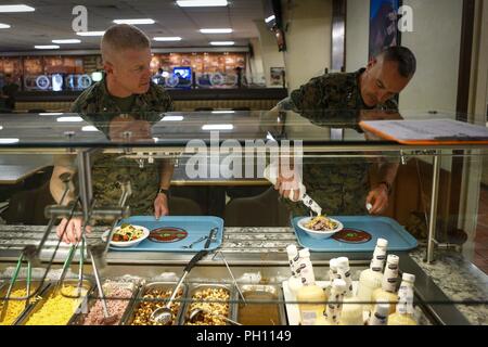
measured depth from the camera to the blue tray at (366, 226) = 264.7 centimetres
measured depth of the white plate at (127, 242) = 241.2 centimetres
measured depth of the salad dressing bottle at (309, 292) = 199.1 centimetres
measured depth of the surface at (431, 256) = 235.9 centimetres
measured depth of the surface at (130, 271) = 232.2 centimetres
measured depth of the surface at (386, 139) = 198.7 centimetres
